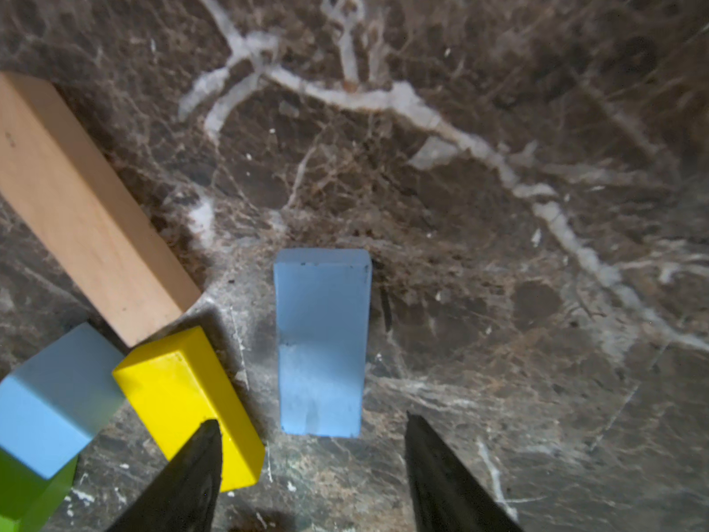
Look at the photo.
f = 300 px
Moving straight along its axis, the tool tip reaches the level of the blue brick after 0.4 inches.
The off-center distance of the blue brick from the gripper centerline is 0.1 inches to the right.
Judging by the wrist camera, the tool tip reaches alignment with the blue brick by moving up.
